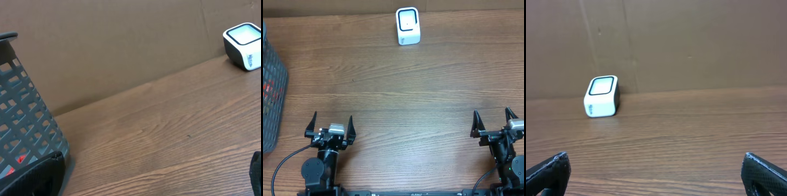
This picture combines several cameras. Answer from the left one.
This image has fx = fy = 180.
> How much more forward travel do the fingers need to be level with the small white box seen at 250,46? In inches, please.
14.8 inches.
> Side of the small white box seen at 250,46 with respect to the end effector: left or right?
Right.
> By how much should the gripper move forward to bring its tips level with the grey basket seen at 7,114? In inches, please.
5.8 inches.
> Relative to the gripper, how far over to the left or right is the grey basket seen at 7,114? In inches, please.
Left by 8.4 inches.
